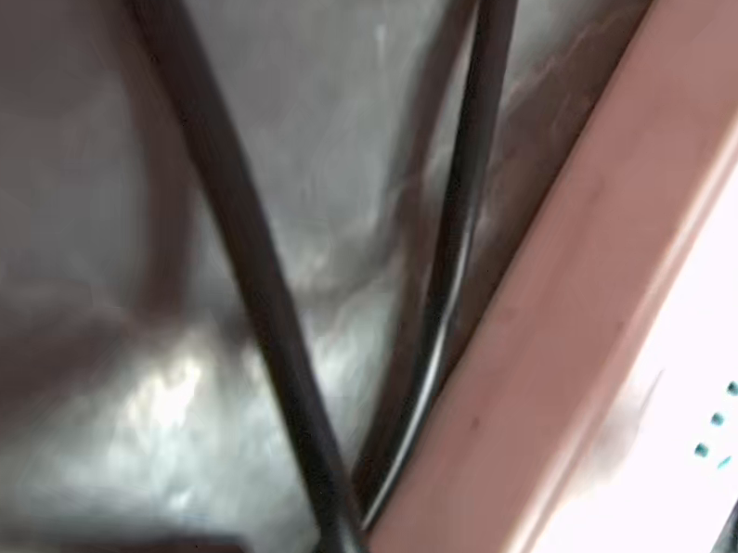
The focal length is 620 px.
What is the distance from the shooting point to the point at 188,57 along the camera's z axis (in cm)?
7.0

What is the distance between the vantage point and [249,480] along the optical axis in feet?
0.319

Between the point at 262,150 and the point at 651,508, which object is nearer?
the point at 262,150

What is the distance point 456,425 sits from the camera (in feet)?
0.328

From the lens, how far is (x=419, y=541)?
0.099 m

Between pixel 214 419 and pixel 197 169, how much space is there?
3.3cm

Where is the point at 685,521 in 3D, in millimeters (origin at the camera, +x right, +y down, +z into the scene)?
(64, 46, 118)

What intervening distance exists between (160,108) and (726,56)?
0.250ft

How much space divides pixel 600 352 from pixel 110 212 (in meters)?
0.063

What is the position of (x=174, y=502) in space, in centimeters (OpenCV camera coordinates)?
(-2.4, 2.8, 9.2)

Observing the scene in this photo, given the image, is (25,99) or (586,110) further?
(586,110)

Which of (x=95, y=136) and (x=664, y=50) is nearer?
(x=95, y=136)

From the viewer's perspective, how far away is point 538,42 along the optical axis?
92 millimetres

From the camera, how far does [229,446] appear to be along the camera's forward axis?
0.093 metres

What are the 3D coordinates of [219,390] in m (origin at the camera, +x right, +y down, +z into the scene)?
(-0.018, 0.014, 0.089)

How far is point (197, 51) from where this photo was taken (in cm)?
7.0

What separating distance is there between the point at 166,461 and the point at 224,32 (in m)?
0.051

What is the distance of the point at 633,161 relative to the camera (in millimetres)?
90

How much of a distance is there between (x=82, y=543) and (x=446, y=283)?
2.18 inches

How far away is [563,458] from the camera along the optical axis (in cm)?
8.6

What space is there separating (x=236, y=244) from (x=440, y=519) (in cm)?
5.0
